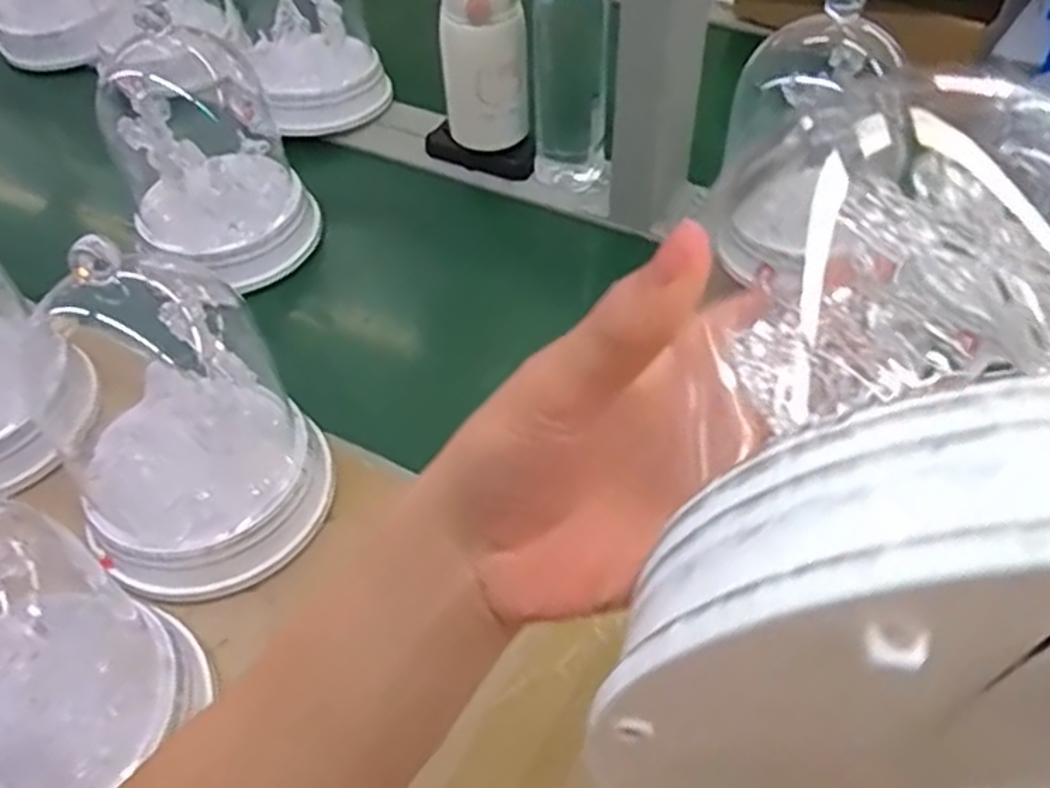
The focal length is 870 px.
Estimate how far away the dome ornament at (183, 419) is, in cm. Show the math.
Endpoints: (77, 238), (277, 572)
True size ≈ 22.0 cm
Size in pixels = sqrt((277 - 77)^2 + (572 - 238)^2) = 389 px
Distance = focal length * true size / size in pixels = 870 * 22.0 / 389 = 49.2 cm
